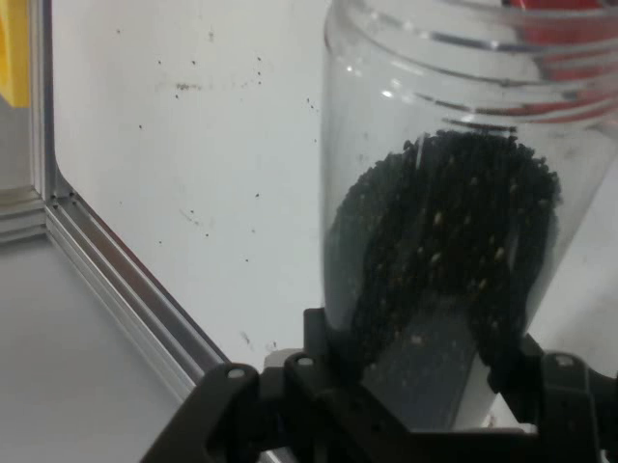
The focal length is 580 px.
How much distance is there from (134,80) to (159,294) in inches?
13.47

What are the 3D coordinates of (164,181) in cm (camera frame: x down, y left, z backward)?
(-4.7, 13.7, -55.4)

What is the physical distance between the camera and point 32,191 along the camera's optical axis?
95.3 cm

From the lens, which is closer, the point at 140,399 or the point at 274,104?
the point at 274,104

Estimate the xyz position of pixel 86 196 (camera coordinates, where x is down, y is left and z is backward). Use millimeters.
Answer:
(-42, 267, -705)

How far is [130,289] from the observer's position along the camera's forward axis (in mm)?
804

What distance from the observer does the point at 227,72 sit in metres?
0.442

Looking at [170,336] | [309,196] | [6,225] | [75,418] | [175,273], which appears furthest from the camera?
[6,225]

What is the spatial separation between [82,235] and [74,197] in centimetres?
10.1

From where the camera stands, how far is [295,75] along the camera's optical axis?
386 mm

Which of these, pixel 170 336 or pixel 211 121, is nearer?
pixel 211 121

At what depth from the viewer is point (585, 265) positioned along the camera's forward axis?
270 millimetres

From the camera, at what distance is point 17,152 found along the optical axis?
1171 millimetres

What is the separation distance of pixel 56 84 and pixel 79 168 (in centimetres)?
10.2

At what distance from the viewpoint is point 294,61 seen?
384mm

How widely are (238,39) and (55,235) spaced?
633 millimetres

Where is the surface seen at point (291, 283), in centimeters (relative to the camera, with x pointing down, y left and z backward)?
(3.9, 1.4, -44.0)

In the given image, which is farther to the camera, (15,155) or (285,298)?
(15,155)

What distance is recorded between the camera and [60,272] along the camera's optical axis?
891mm

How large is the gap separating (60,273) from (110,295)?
0.136 m

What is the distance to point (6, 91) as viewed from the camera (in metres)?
0.897

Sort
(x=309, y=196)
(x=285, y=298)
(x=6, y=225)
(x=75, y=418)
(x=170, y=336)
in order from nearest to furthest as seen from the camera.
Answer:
(x=309, y=196)
(x=285, y=298)
(x=75, y=418)
(x=170, y=336)
(x=6, y=225)

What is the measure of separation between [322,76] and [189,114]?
167mm
